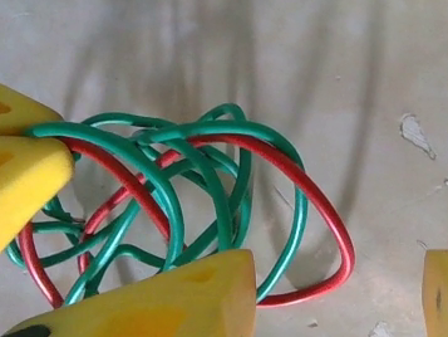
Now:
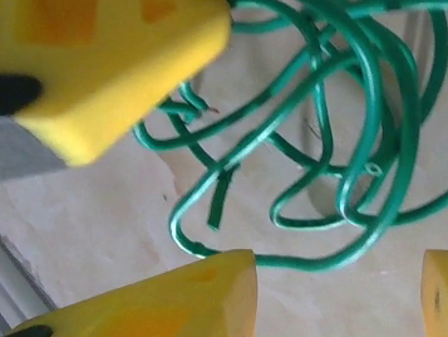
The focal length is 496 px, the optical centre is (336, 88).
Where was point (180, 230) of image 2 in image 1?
out of view
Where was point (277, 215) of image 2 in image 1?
hidden
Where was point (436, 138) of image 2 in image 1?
[267, 245]
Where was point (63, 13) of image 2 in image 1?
out of view
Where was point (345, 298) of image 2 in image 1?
out of view
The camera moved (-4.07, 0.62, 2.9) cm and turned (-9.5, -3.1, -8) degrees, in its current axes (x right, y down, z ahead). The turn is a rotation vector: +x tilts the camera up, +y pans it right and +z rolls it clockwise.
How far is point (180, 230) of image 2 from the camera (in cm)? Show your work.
Match in image 1: out of view, so can't triangulate
Depth by eye ≈ 15.3 cm
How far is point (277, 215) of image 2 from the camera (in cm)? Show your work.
Match in image 1: hidden, so can't triangulate
Depth by eye ≈ 13.9 cm
